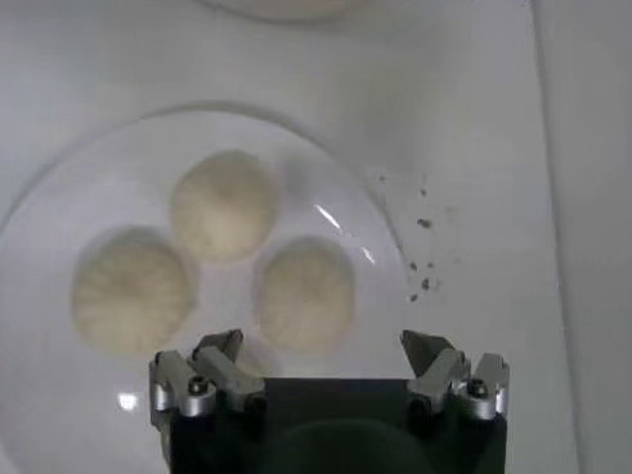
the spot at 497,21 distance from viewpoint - 42.4 cm
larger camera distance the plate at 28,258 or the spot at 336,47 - The spot at 336,47
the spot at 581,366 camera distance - 40.0 cm
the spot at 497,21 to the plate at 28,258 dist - 46.6 cm
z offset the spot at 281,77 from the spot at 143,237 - 4.8 cm
